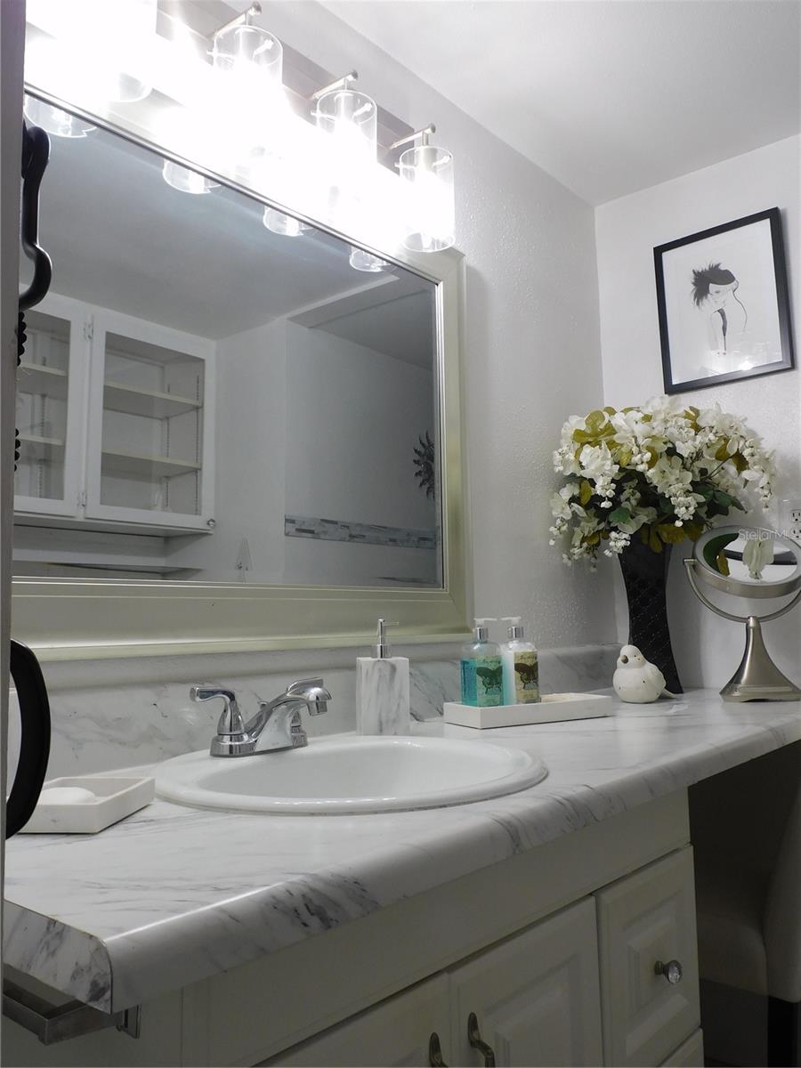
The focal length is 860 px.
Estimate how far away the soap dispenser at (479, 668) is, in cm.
152.8
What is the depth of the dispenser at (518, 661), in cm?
156.8
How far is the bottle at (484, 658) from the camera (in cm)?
152.8
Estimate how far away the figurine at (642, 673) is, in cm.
186.5
